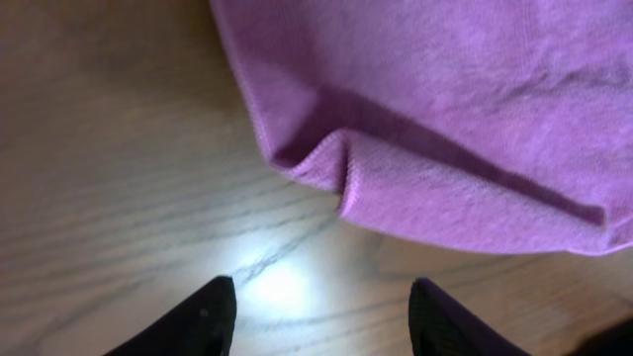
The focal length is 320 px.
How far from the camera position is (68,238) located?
0.159 meters

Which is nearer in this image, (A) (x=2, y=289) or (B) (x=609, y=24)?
(A) (x=2, y=289)

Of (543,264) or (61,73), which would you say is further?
(543,264)

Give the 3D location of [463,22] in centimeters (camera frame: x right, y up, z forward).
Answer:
(7.9, 8.5, 17.4)

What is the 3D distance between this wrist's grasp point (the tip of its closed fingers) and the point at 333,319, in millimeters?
128

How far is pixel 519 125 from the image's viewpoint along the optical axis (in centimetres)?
20.0

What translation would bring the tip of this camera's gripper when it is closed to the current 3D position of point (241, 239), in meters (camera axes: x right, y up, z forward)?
(-0.042, -0.001, 0.085)

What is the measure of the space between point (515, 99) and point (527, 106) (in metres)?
0.010

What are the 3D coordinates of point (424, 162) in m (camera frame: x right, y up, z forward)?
(0.061, 0.009, 0.184)

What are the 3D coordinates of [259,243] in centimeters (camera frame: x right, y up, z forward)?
(-3.4, -3.7, 18.3)

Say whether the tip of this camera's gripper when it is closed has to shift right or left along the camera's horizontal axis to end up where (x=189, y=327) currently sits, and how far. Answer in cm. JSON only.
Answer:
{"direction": "left", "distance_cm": 2.6}

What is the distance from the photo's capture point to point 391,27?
0.545 feet

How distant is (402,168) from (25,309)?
0.211 meters

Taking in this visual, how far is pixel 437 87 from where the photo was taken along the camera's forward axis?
18.1cm

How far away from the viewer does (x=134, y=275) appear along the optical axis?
17.2 cm

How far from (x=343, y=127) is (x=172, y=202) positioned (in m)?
0.098

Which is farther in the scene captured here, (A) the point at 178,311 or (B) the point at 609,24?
(B) the point at 609,24

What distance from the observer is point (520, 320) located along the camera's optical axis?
0.820 ft

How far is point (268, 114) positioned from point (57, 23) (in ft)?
0.315

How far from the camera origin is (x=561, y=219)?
0.221 metres

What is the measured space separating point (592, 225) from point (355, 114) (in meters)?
0.202

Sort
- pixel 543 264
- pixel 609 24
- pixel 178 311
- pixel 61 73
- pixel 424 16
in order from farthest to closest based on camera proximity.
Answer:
pixel 543 264 → pixel 609 24 → pixel 424 16 → pixel 61 73 → pixel 178 311

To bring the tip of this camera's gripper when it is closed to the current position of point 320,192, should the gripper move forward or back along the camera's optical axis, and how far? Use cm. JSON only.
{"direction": "forward", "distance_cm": 8.8}

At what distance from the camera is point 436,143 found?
19.0 centimetres

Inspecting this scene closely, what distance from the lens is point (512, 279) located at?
0.235 meters

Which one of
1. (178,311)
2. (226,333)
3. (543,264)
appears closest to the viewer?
(178,311)

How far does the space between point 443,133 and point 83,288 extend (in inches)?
8.52
